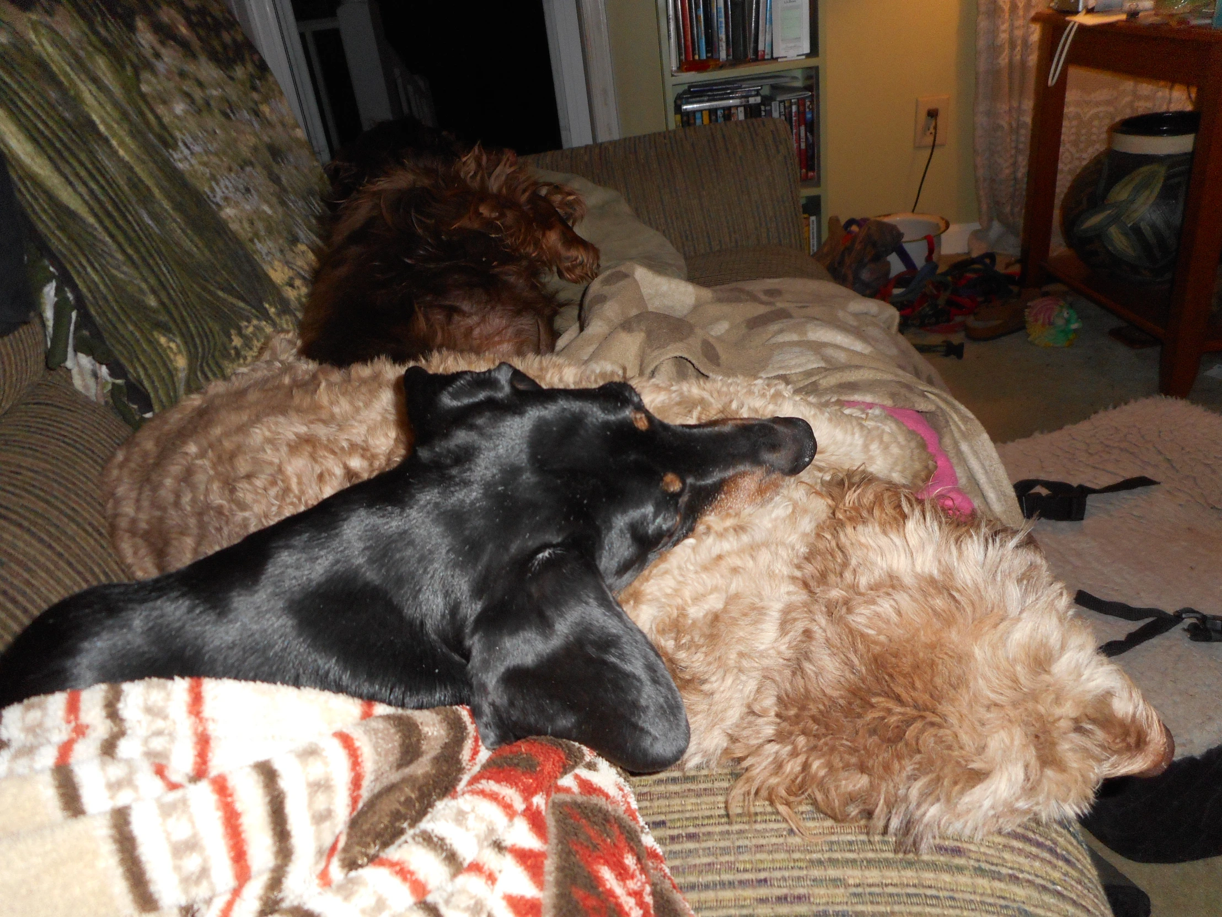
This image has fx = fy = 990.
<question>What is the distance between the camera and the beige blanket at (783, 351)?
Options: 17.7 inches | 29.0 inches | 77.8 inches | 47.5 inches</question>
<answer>47.5 inches</answer>
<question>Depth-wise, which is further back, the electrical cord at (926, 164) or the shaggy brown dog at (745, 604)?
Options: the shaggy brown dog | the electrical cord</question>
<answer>the electrical cord</answer>
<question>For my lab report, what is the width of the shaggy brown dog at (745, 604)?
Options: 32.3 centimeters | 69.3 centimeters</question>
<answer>32.3 centimeters</answer>
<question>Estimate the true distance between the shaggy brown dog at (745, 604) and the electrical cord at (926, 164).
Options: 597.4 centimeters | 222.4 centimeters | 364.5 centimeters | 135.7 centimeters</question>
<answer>222.4 centimeters</answer>
